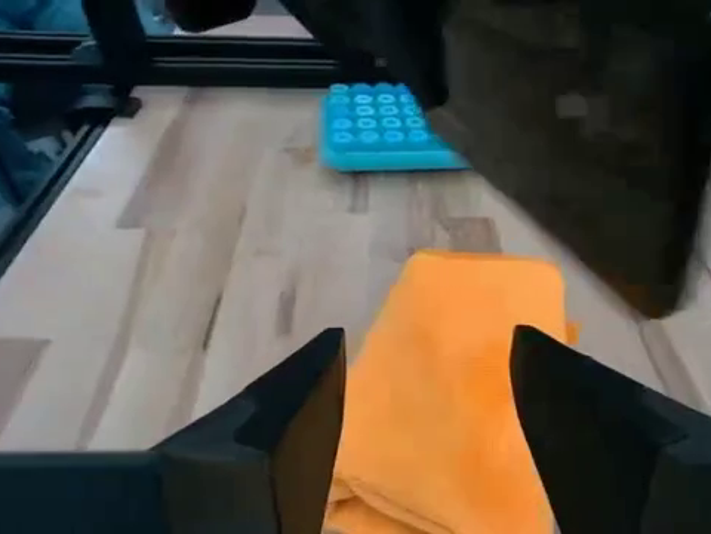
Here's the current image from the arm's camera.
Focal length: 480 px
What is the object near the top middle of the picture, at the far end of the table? It is a blue item covered in rows of small round bumps, perhaps a silicone suction-cup pad.
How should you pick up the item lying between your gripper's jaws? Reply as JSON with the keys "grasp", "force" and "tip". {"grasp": "pinch a raised fold or edge", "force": "light to moderate", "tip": "lift slowly so it does not slip or drag"}
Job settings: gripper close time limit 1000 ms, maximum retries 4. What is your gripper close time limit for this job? 1000 ms
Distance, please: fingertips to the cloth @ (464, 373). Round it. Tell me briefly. approx 13cm
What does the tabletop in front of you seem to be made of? It seems to be made of light wood planks, or a wood-look surface.
